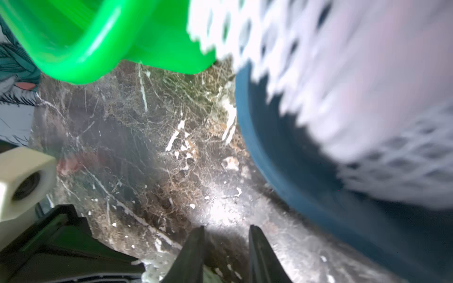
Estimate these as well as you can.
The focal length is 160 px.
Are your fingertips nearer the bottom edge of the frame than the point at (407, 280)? no
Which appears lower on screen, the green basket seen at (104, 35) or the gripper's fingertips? the gripper's fingertips
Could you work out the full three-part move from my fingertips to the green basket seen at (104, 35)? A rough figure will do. left by 5 centimeters, then up by 10 centimeters, then forward by 1 centimeter
